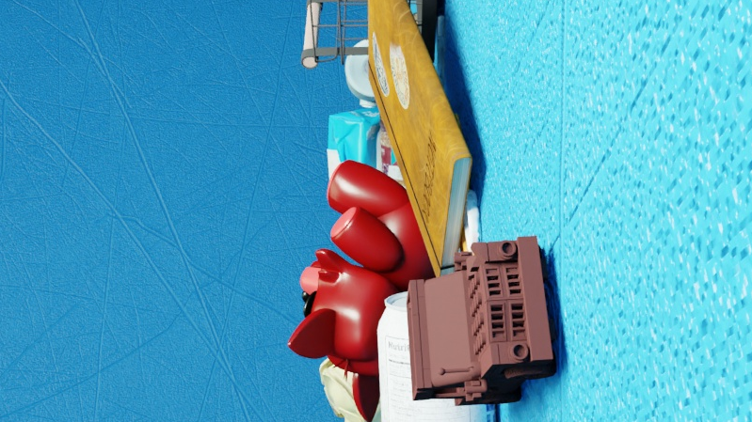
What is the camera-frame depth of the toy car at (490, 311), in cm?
45.4
